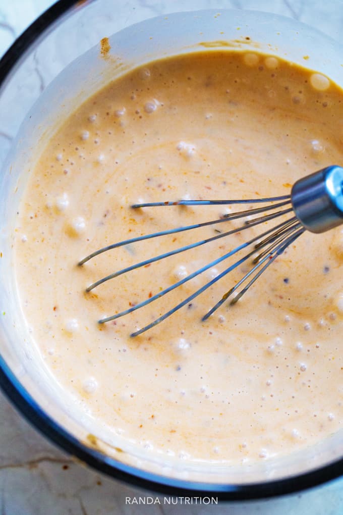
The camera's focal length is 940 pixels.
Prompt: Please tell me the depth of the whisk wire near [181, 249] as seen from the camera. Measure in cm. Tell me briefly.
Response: Relative to the camera, the whisk wire near [181, 249] sits at a depth of 39.4 centimeters.

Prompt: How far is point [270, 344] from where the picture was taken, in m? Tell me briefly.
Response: Measured from the camera, point [270, 344] is 0.424 meters away.

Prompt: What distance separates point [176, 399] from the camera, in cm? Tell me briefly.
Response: Point [176, 399] sits 41.9 centimeters from the camera.

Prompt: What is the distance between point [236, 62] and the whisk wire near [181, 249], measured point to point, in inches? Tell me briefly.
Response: A string stretched from point [236, 62] to the whisk wire near [181, 249] would measure 4.3 inches.

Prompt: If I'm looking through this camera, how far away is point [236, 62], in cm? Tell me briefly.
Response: The camera is separated from point [236, 62] by 44.8 centimeters.

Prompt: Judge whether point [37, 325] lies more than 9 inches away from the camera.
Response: yes

